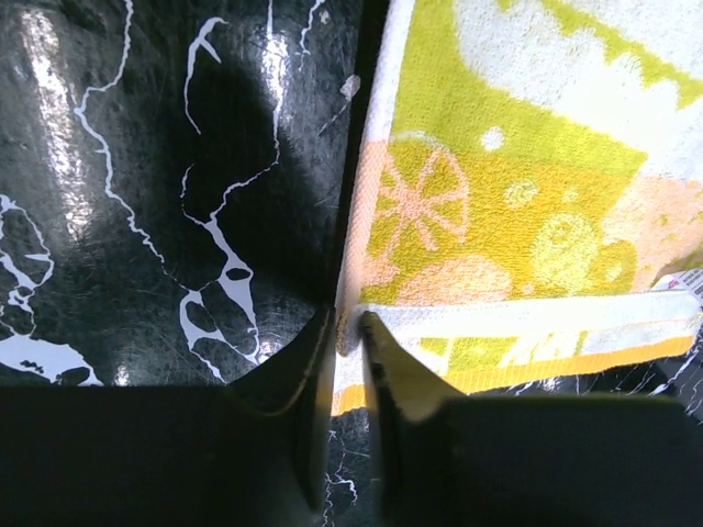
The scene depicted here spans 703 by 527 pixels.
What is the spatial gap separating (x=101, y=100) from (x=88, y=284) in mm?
52

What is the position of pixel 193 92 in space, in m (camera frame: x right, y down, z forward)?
(-0.040, -0.043, 0.106)

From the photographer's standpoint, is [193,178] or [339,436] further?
[339,436]

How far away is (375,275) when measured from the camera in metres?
0.151

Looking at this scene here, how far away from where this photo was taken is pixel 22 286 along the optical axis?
115 millimetres

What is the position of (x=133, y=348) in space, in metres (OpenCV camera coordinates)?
(-0.071, 0.026, 0.137)

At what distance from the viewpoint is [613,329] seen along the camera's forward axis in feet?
0.730

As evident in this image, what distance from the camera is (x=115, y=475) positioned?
3.0cm

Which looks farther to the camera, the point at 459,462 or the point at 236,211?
the point at 236,211

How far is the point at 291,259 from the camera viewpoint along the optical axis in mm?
140

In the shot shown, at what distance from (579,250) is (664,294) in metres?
0.079

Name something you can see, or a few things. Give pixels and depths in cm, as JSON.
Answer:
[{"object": "yellow towel", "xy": [517, 209], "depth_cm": 15.7}]

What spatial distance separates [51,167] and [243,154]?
1.82 inches

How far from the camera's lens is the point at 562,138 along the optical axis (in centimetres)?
14.7

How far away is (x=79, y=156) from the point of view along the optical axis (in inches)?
4.11

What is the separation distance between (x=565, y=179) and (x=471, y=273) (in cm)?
4.8

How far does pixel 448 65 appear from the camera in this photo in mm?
120

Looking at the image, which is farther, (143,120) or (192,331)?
(192,331)
